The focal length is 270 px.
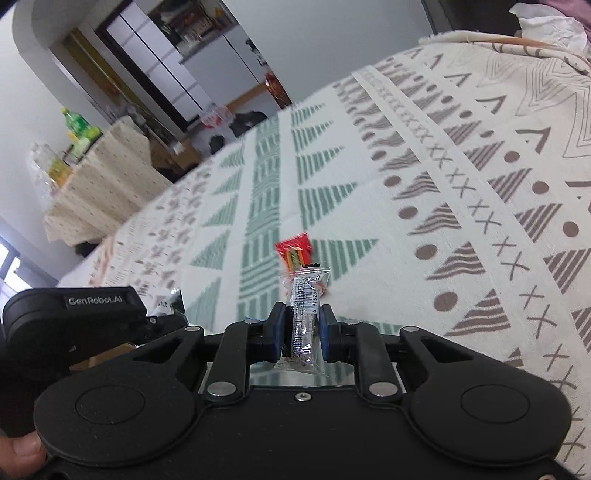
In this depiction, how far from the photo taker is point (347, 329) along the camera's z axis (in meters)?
0.097

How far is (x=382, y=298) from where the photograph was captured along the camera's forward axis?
0.193 meters

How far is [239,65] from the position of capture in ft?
6.827

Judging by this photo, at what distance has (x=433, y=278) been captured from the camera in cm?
18.0

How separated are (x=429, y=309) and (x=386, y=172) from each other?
0.152 meters

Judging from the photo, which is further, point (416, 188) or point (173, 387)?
point (416, 188)

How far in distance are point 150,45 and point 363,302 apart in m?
3.342

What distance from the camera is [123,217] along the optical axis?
822mm

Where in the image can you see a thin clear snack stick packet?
(303,314)

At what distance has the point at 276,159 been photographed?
406mm

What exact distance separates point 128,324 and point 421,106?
0.370m

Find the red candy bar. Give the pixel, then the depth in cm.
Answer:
(294, 251), 24.6 cm

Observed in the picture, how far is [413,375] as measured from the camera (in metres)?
0.071

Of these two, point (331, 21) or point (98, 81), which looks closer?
point (331, 21)

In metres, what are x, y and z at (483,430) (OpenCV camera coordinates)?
(0.036, 0.037, 0.036)

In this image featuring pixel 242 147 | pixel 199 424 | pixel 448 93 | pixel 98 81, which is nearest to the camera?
pixel 199 424

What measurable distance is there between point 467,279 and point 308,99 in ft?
1.481

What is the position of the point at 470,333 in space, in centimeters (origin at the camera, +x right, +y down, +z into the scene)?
(10.4, 5.7, 14.3)

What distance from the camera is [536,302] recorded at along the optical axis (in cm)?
12.5
